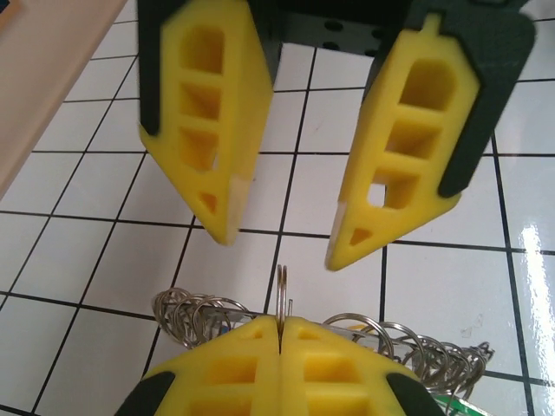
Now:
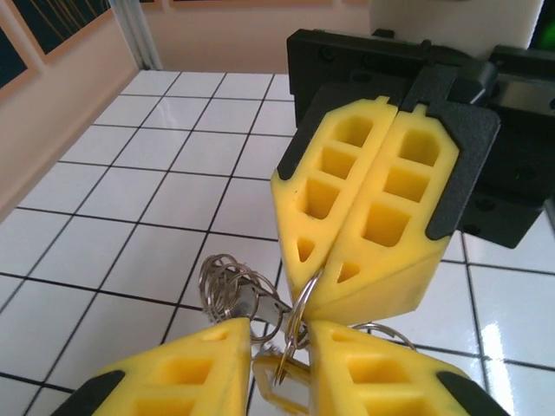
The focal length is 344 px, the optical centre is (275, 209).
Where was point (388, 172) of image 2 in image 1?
moved
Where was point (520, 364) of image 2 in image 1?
[552, 253]
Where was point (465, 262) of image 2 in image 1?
[494, 153]
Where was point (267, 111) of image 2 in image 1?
hidden
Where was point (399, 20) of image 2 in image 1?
out of view
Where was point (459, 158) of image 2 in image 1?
moved
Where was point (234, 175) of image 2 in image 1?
hidden
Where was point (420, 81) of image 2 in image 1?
moved
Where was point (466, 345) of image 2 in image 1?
[491, 239]
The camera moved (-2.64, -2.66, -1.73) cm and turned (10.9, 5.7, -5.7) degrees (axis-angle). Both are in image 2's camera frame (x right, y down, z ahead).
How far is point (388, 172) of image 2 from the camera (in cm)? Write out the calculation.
Match in image 1: it moved, so can't triangulate
Depth by eye ≈ 9.4 cm
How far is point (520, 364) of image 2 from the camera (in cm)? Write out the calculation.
Match in image 1: (552, 253)
Lens distortion: small
With the camera's turn undone = (552, 253) rotated by (-10.9, -5.7, 5.7) degrees = (503, 342)
Disparity in y = 342 - 364 = -22 px
Pixels from centre = 342 - 209 = 133 px
Depth = (focal length · move down - pixels from centre · move ahead) / disparity = (344 · (-2.66) - 133 · (-1.73)) / (-22) = (-915.04 - (-230.09)) / (-22) = -684.95 / (-22) = 31.1 cm
